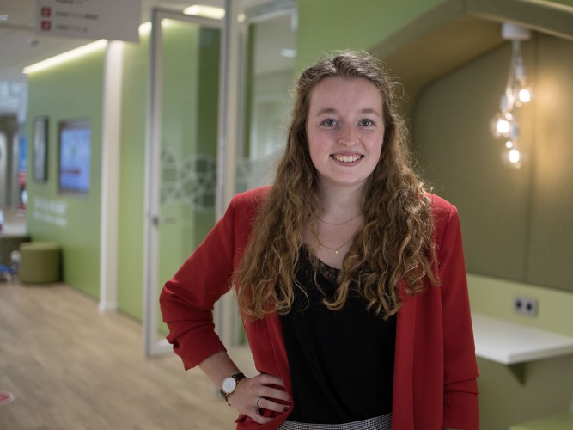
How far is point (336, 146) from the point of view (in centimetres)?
150

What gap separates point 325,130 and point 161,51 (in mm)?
4149

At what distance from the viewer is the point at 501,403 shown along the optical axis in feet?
12.1

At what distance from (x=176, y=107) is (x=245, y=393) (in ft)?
14.1

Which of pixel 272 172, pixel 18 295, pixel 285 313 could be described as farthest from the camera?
pixel 18 295

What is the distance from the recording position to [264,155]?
5.67 m

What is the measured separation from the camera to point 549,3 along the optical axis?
2.97 metres

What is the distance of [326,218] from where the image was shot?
161 cm

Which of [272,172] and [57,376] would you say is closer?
[272,172]

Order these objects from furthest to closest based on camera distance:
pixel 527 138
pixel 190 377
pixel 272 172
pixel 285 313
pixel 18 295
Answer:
pixel 190 377, pixel 18 295, pixel 527 138, pixel 272 172, pixel 285 313

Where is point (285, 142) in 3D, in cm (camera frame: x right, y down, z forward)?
(0, -18, 174)

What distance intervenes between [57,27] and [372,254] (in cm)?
219

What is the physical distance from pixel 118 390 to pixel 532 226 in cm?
284

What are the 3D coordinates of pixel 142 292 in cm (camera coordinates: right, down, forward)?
(-138, 74, 674)

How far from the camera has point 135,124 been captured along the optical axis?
6789 millimetres

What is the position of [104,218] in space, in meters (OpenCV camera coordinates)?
(-1.83, 0.04, 7.10)

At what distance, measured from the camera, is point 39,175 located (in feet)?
19.4

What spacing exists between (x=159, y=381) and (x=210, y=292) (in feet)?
11.7

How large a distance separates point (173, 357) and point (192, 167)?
1.55 metres

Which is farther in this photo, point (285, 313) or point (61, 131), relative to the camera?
point (61, 131)

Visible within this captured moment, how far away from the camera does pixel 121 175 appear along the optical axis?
7.09 m

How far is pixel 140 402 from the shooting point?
4511 millimetres

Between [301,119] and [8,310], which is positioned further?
[8,310]
